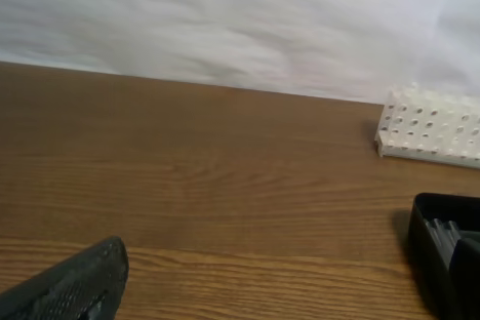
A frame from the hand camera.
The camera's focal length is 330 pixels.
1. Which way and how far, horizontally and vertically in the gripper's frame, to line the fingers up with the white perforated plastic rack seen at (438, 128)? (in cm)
20.3 cm right, 12.2 cm down
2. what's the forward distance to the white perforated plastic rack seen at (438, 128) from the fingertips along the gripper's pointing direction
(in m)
0.357 m
